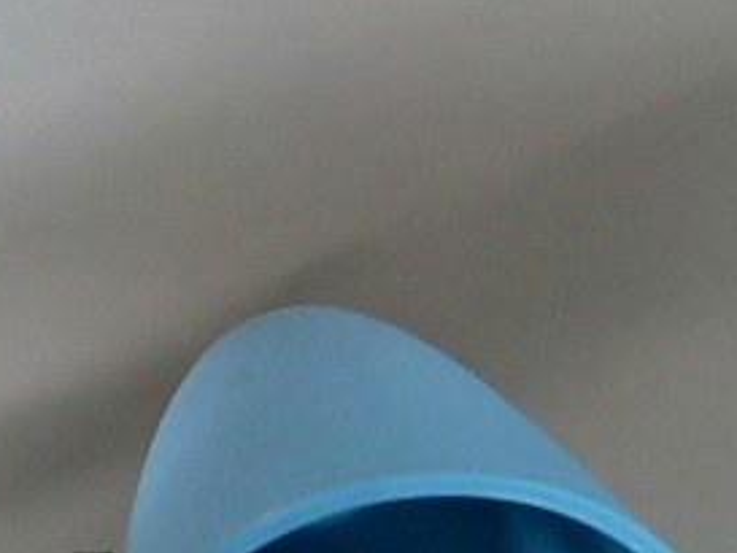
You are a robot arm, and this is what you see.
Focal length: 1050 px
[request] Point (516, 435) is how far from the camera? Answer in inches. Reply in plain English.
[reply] In camera coordinates, point (516, 435) has a depth of 6.3 inches.
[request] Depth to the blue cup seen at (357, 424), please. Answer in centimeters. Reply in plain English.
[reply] The camera is separated from the blue cup seen at (357, 424) by 15.0 centimeters.
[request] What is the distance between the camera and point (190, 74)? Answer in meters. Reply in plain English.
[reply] The camera is separated from point (190, 74) by 0.286 meters.
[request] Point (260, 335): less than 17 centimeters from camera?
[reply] Nope.
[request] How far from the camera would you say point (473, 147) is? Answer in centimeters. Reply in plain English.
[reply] Point (473, 147) sits 31.7 centimeters from the camera.
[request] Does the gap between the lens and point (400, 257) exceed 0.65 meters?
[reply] Nope.
